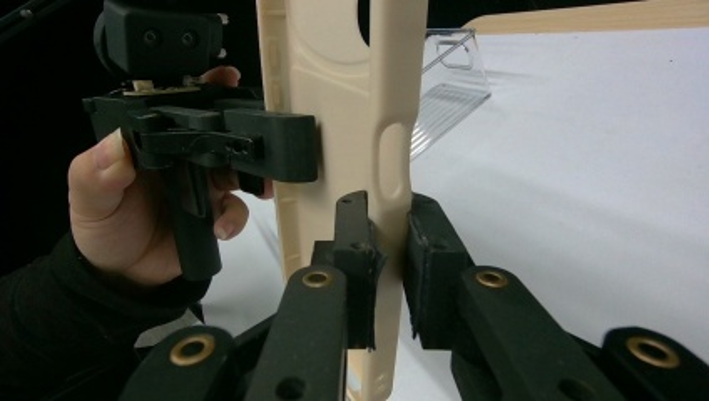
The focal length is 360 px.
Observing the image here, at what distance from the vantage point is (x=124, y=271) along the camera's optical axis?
0.731ft

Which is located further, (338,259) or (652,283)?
(652,283)

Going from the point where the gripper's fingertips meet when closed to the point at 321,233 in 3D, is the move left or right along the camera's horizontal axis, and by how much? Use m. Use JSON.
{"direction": "left", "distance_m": 0.021}

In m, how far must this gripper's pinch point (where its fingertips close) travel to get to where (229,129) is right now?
0.07

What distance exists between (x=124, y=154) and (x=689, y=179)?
0.31 m

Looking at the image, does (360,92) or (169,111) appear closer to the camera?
(360,92)

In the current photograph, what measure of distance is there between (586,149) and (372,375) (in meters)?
0.26

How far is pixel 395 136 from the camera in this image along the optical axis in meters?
0.08

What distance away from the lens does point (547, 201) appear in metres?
0.26

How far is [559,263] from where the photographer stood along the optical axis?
0.720 feet

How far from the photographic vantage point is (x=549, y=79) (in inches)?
14.17

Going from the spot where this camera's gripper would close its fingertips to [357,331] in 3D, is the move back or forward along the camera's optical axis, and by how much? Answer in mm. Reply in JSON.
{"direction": "back", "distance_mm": 35}

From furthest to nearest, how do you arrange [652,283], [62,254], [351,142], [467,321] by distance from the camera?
1. [62,254]
2. [652,283]
3. [351,142]
4. [467,321]

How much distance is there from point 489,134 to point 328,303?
321mm

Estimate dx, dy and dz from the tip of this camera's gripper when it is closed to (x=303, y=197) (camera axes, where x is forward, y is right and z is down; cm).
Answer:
(3.0, -2.8, -0.7)

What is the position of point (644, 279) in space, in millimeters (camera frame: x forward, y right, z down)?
(191, 154, 42)

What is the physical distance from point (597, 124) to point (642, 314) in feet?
0.54

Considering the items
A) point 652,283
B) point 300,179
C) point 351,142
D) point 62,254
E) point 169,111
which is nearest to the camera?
point 351,142

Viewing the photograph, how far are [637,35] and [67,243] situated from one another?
0.50 meters

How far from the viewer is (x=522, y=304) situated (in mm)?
62

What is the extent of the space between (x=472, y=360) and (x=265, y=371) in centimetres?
4.1

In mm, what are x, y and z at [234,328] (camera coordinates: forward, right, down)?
(321, -105, 114)

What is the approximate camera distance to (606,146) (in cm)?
26.6

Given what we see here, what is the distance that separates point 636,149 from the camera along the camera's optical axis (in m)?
0.25

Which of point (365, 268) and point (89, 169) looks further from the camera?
point (89, 169)

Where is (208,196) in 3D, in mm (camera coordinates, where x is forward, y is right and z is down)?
(172, -69, -2)

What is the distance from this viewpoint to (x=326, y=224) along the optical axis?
12.9 cm
